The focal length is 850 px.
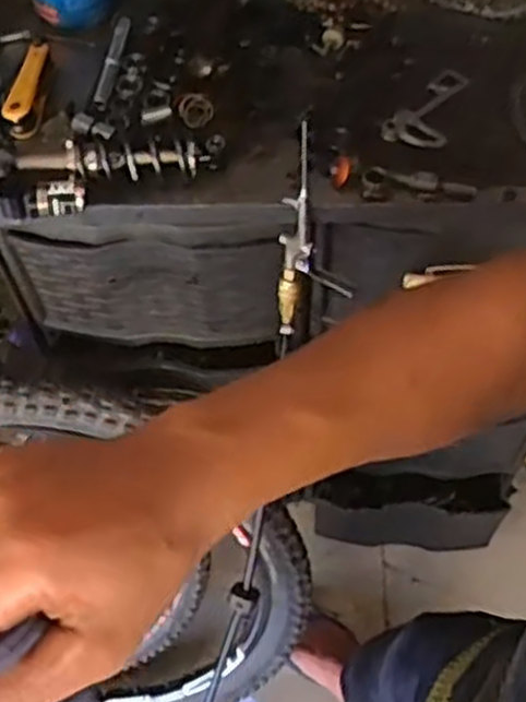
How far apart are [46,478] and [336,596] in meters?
1.204

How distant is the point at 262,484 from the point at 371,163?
0.534 meters

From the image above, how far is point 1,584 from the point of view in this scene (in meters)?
0.293

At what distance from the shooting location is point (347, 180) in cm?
82.9

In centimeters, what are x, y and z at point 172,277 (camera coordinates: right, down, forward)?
(-10.1, -8.2, 94.1)

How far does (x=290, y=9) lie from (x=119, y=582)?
0.835 m

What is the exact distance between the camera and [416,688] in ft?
2.446

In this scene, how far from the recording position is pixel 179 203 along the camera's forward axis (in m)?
0.838

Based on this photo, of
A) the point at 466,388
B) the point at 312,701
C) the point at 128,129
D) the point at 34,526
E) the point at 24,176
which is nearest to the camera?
the point at 34,526

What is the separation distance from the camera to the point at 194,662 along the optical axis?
1329mm

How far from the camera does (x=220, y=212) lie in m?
0.826

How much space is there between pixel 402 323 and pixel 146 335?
0.653 metres

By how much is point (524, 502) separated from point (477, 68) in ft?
2.711

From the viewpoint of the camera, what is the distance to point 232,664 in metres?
1.254

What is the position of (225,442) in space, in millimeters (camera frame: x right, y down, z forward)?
(-16, 38, 363)

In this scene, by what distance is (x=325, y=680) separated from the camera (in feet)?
4.468

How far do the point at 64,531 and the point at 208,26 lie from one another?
777mm

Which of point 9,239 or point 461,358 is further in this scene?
point 9,239

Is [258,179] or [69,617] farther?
[258,179]

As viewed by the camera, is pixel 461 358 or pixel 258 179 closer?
pixel 461 358

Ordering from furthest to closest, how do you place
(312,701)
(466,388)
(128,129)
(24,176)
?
(312,701), (128,129), (24,176), (466,388)

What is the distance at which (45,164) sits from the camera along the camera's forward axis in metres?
0.821

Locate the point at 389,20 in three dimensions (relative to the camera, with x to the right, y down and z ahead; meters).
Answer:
(0.144, -0.379, 0.965)
